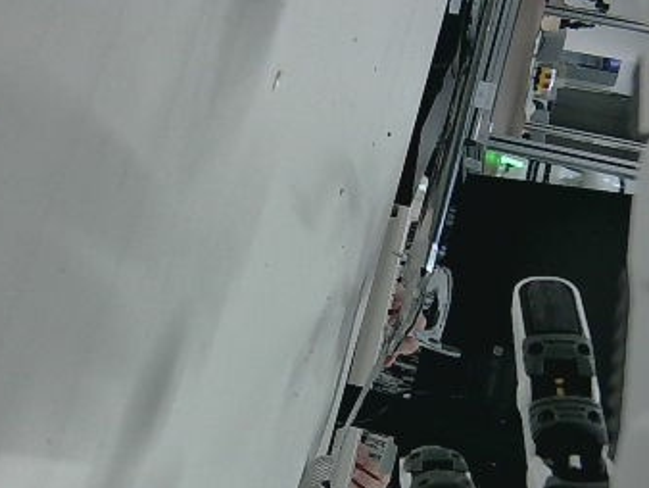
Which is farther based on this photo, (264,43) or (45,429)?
(264,43)

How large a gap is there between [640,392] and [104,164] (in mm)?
138

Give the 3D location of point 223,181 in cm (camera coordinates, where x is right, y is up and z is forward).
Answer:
(-3.0, 1.8, 26.6)

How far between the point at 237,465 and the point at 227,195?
0.135 meters

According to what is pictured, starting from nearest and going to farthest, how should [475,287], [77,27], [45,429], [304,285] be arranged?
[77,27], [45,429], [304,285], [475,287]

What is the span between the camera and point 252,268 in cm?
31.6

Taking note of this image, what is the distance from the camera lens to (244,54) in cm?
25.9

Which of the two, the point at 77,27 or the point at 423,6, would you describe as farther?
the point at 423,6

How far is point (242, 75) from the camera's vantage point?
0.261 m

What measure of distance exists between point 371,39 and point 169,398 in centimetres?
22.2

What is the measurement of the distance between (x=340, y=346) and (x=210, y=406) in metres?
0.225

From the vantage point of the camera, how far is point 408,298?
0.537m

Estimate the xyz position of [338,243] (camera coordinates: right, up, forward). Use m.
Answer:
(0.007, 0.000, 0.457)

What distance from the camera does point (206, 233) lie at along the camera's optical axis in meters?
0.262

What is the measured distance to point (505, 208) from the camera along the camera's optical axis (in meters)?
0.818

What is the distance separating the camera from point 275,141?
0.308m

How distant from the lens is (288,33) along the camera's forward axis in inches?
11.63

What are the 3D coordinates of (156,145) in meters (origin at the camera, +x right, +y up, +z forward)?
(-0.039, 0.023, 0.213)

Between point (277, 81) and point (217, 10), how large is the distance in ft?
0.211

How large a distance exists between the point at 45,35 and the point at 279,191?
0.173 m

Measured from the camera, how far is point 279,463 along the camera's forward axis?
436 mm

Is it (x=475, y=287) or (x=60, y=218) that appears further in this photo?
(x=475, y=287)

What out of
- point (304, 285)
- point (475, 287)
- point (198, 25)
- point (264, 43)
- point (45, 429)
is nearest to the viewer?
point (45, 429)
